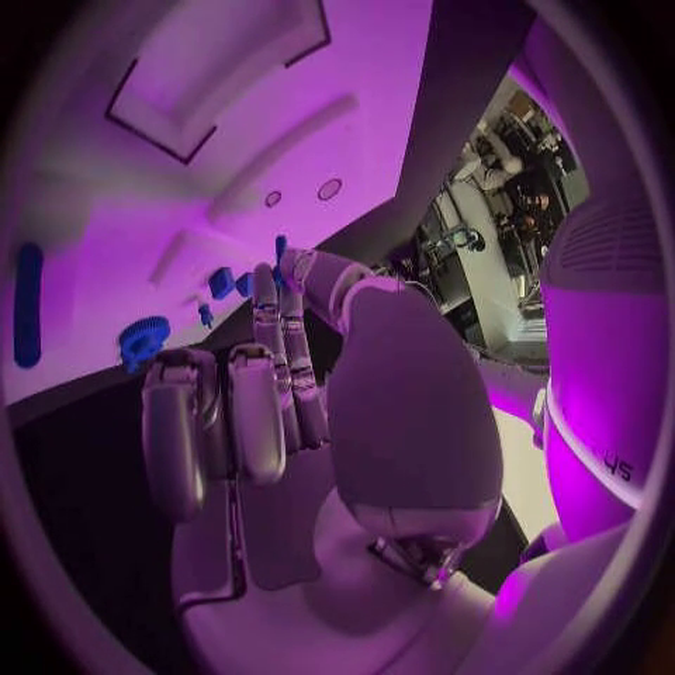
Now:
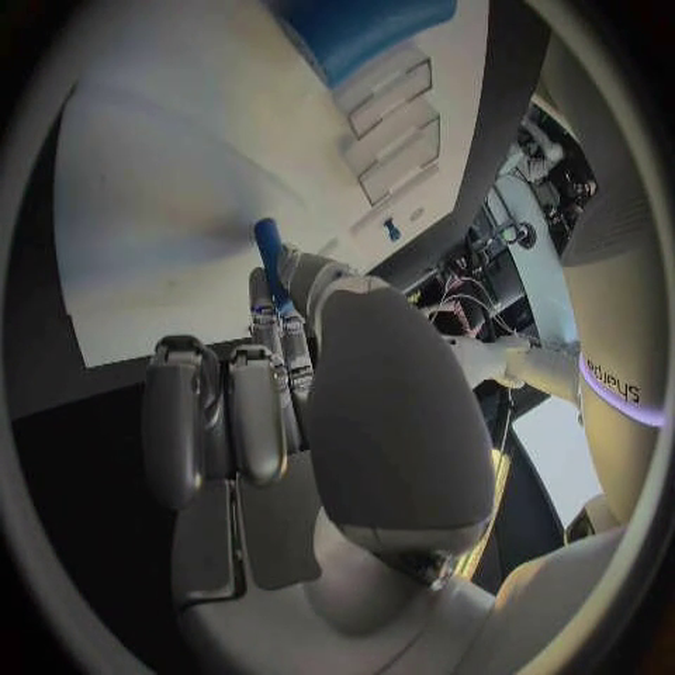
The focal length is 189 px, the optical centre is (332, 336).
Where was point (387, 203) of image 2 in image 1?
[259, 165]
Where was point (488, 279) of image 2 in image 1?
[436, 280]
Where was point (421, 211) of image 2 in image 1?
[339, 187]
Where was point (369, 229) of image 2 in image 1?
[240, 214]
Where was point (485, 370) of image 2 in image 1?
hidden
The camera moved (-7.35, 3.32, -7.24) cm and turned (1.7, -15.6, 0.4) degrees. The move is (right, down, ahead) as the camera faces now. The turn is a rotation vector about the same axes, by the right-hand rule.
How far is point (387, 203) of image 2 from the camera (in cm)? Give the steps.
In image 1: (259, 165)
Lens distortion: too large to triangulate
Depth: about 17.0 cm
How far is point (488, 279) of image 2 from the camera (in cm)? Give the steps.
In image 1: (436, 280)
Lens distortion: too large to triangulate
Depth: about 109.9 cm
